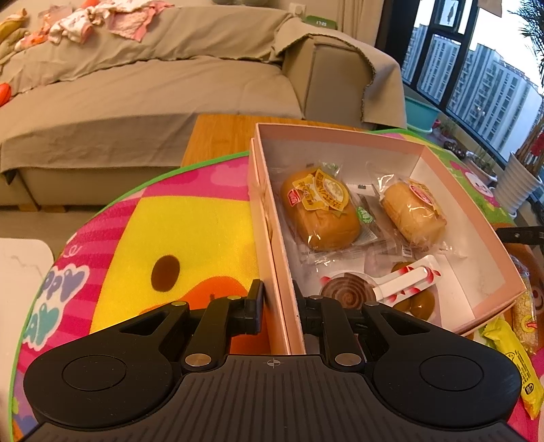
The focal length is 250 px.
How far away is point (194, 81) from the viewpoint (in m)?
0.667

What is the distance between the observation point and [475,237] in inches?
6.82

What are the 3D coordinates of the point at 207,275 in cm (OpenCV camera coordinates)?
(-4.6, 3.6, 17.6)

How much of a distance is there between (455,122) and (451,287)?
2708mm

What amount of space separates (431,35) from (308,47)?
303.4 centimetres

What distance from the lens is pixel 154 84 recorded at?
64.1 centimetres

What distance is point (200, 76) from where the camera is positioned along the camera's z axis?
0.696m

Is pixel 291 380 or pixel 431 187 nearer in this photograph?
pixel 291 380

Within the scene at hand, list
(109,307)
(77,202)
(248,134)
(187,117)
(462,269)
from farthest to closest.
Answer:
(77,202) > (187,117) > (248,134) > (462,269) > (109,307)

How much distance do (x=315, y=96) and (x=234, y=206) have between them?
509 mm

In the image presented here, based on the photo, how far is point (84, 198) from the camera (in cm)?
73.1

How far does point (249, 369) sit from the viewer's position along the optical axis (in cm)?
5.5

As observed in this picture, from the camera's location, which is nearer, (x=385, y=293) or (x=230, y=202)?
(x=385, y=293)

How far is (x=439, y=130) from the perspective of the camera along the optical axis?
6.510ft

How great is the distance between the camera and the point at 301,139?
0.217m

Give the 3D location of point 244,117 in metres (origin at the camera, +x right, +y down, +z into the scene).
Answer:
(-0.044, -0.170, 0.376)

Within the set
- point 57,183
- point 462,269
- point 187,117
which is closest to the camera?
point 462,269

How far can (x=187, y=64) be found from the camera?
802 mm

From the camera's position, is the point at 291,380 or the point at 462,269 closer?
the point at 291,380

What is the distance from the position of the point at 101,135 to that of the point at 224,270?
2.193 feet

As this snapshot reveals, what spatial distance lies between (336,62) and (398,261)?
552 millimetres

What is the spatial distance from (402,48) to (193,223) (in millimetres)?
1208

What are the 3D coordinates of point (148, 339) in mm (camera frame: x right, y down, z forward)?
(-36, 33, 62)
